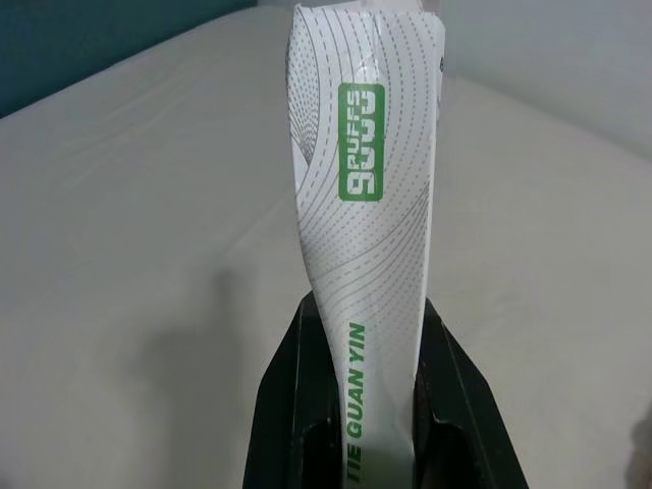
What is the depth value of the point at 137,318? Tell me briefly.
39.6 cm from the camera.

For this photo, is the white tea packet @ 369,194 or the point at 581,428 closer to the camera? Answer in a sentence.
The white tea packet @ 369,194 is closer to the camera.

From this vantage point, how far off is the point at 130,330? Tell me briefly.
Depth: 38.7 cm.

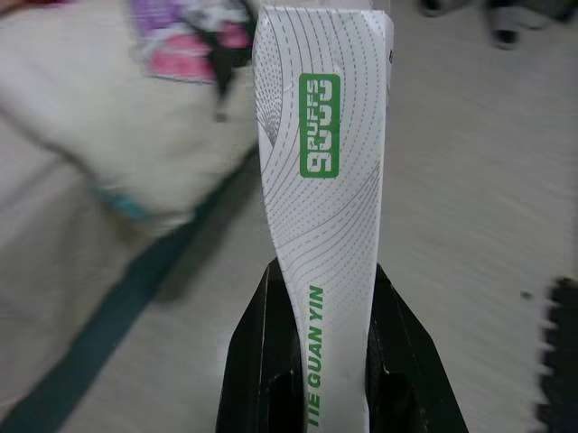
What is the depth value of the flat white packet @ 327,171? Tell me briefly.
6.5 cm from the camera.

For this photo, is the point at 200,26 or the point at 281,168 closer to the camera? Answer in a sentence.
The point at 281,168 is closer to the camera.

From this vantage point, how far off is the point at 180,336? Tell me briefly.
Depth: 80.3 cm.

